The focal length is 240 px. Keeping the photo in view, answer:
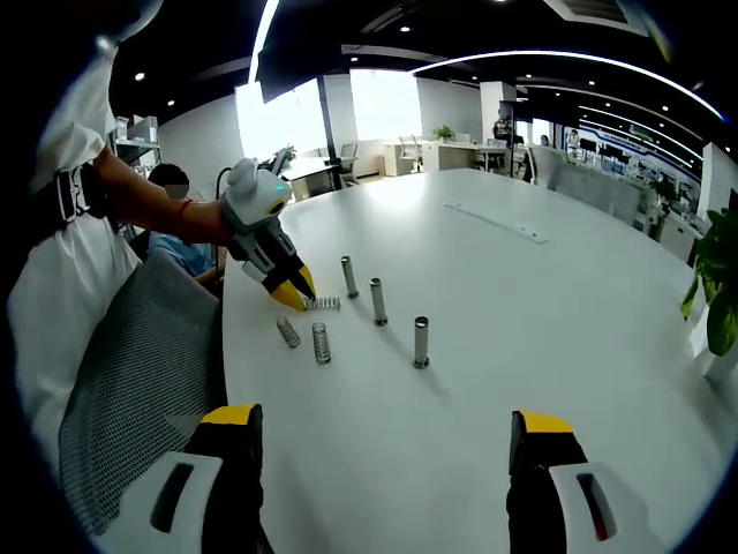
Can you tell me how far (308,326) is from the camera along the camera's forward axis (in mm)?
294

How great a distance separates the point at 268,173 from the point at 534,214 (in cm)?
64.0

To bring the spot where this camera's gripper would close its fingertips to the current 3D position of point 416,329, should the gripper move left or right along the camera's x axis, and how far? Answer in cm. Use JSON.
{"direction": "right", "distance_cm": 2.8}

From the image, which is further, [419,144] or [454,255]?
[419,144]

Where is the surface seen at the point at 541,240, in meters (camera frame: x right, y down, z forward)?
(0.339, -0.113, 0.421)

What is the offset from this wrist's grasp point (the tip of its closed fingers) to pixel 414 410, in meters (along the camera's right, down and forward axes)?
(0.027, 0.039, 0.070)

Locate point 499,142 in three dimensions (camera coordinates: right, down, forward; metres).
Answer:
(2.097, -2.645, 3.270)

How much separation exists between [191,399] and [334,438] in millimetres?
171

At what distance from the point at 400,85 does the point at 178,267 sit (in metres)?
5.389

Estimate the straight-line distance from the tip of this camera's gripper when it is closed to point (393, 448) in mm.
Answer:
75

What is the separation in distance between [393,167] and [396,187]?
13.555ft

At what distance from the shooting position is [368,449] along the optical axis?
0.170 meters

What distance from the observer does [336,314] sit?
12.01 inches

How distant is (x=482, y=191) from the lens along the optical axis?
28.70 inches

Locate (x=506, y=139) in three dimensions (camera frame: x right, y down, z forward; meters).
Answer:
(2.193, -2.676, 3.157)

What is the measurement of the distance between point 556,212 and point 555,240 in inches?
9.40

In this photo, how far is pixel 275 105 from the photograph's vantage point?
2901 millimetres

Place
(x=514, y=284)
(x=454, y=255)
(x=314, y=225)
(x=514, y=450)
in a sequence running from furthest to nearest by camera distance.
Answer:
(x=314, y=225) → (x=454, y=255) → (x=514, y=284) → (x=514, y=450)

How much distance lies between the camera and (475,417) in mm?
181

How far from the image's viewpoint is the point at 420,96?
384.9 centimetres

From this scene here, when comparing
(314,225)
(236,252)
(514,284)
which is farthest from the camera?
(314,225)

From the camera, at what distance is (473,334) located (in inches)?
10.11

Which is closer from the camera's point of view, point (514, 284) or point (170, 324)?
point (170, 324)

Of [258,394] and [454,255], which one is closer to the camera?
[258,394]

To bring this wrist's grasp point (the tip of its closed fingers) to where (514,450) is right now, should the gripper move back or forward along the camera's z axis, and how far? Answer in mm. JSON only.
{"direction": "back", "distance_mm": 52}

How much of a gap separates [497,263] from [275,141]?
4333 millimetres

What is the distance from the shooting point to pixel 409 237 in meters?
0.463
